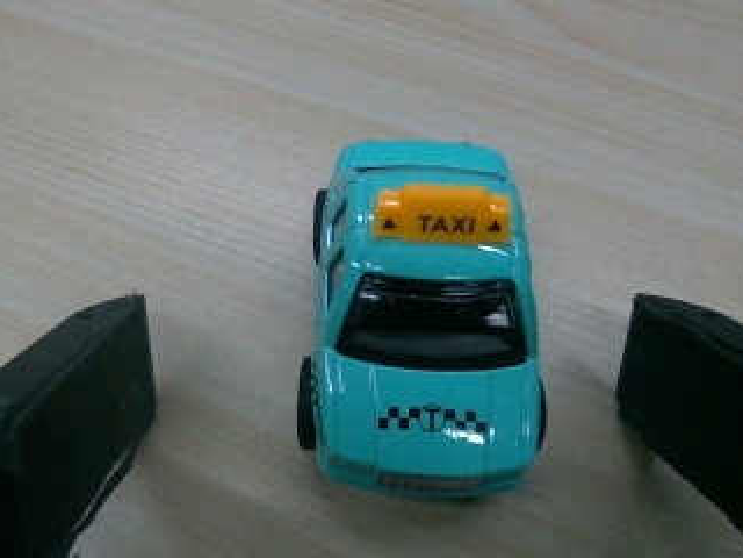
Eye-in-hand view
> Does the teal toy taxi at [423, 408] measure wider than 5 centimeters across? (Y/N)
N
> how long is the thing, the teal toy taxi at [423, 408]
Reply in plain English.
around 6 centimeters
> Distance of the teal toy taxi at [423, 408] from the lens? Reply in plain English.
Around 7 centimeters.
